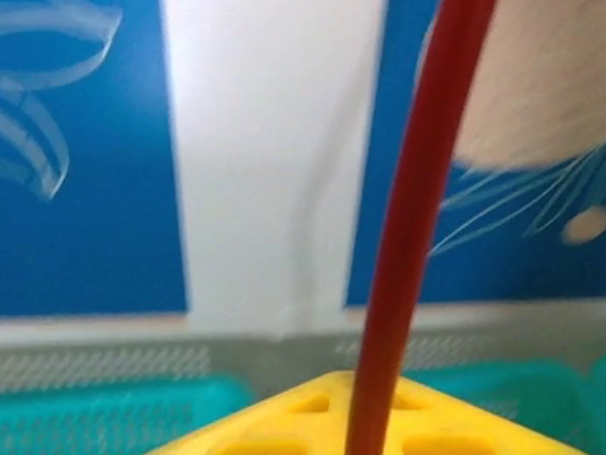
Query: Would you say pixel (361, 138) is behind pixel (23, 310), depth-wise, from the camera's view?
Result: no
Query: I'm wondering how far pixel (23, 310) is from pixel (553, 102).
Result: 41.7 centimeters
Query: depth of pixel (384, 89)
Result: 36.5 centimeters
Query: For pixel (553, 102) and pixel (138, 277), which is farther from the camera?
Result: pixel (138, 277)
